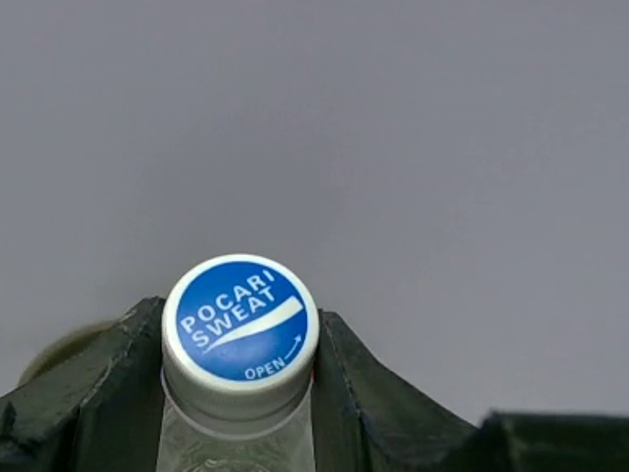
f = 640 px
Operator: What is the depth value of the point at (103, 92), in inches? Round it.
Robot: Roughly 17 in from the viewpoint.
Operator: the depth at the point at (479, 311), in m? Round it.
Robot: That's 0.56 m.
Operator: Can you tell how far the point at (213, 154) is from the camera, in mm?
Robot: 469 mm or so.
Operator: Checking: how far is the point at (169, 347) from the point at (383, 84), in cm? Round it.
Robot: Estimated: 35 cm.
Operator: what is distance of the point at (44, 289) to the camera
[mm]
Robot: About 549 mm from the camera.
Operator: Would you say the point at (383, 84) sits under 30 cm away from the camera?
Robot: no
